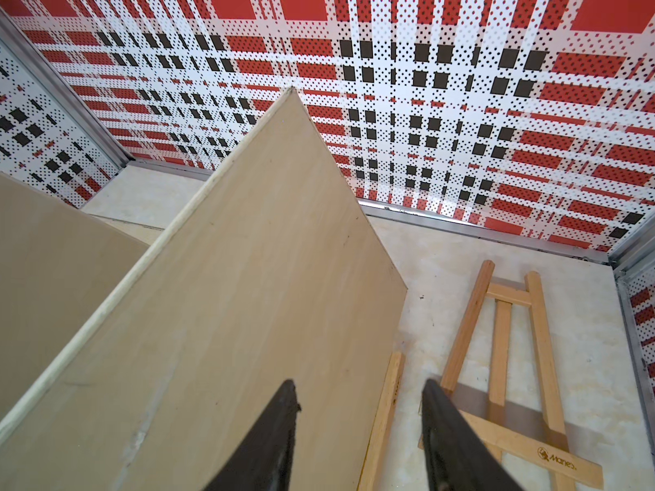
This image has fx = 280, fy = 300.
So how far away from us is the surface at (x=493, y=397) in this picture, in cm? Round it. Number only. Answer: 35
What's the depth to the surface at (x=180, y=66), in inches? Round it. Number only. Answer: 21
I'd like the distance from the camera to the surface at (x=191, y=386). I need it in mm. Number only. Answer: 165
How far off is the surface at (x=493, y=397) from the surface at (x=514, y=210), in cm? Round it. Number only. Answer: 31
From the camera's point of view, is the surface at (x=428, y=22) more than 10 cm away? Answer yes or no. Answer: yes
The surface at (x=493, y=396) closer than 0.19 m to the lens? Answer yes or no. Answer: no
